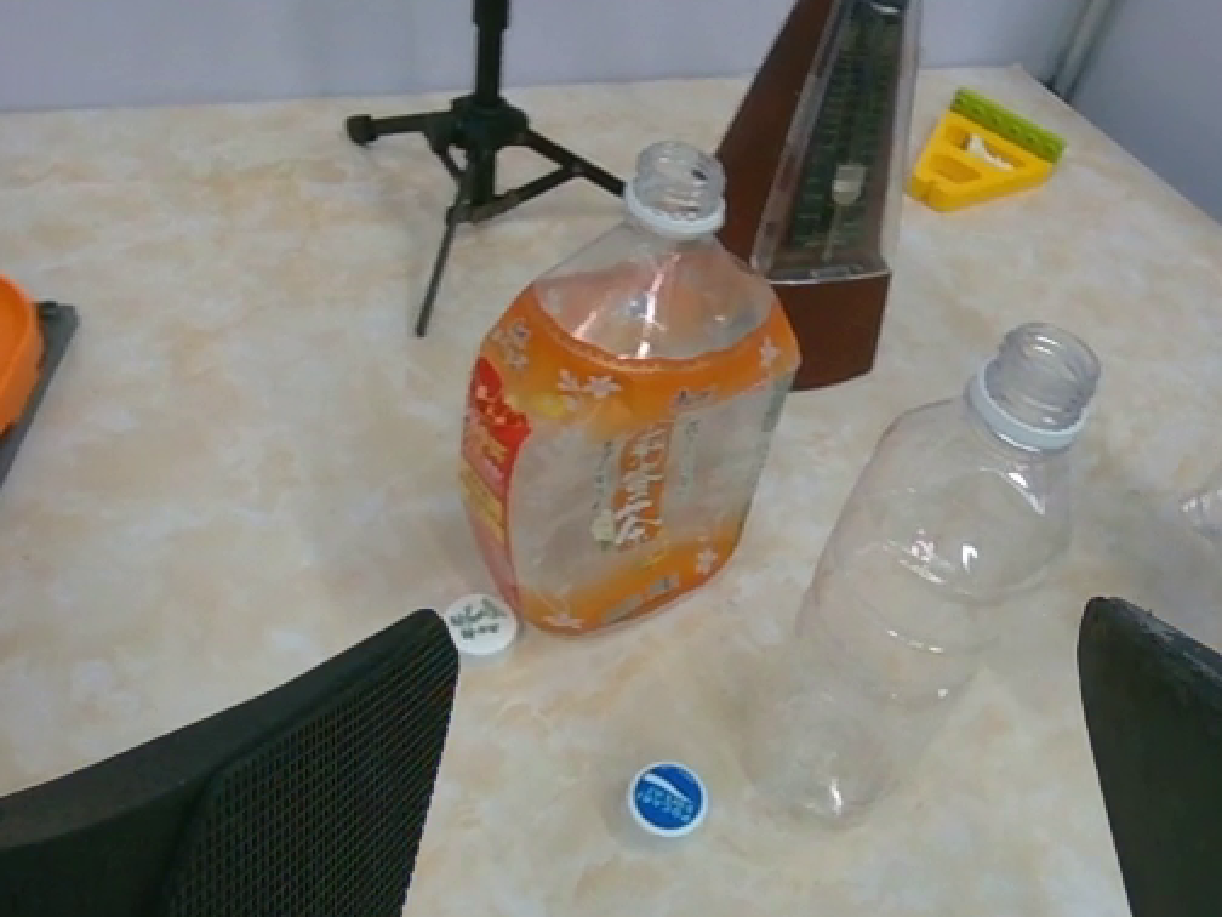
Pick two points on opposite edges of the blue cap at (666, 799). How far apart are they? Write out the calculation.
Actual size ≈ 2.8 cm
Endpoints: (629, 799), (706, 799)
Size in pixels = 706 − 629 = 77 px
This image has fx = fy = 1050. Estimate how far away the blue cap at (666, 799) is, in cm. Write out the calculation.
Depth = focal length × actual size ÷ size in pixels = 1050 × 2.8 ÷ 77 = 38.2 cm
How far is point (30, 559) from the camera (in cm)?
39.1
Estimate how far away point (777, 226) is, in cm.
50.9
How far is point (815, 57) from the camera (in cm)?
46.5
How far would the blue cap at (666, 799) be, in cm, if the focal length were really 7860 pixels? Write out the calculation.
Depth = focal length × actual size ÷ size in pixels = 7860 × 2.8 ÷ 77 = 285.8 cm
